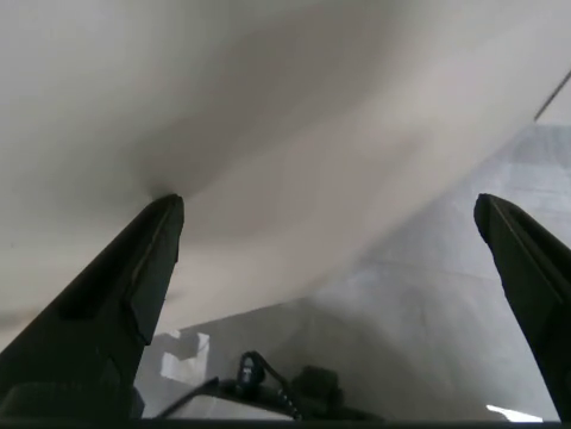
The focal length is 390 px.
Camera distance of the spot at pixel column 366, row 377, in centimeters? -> 64.6 centimeters
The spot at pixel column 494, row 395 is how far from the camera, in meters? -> 0.574 meters
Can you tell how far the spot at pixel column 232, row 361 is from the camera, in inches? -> 29.4 inches
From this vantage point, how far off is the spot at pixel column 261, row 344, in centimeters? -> 72.6 centimeters
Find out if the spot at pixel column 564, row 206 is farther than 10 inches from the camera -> yes
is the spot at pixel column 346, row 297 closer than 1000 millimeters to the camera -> yes
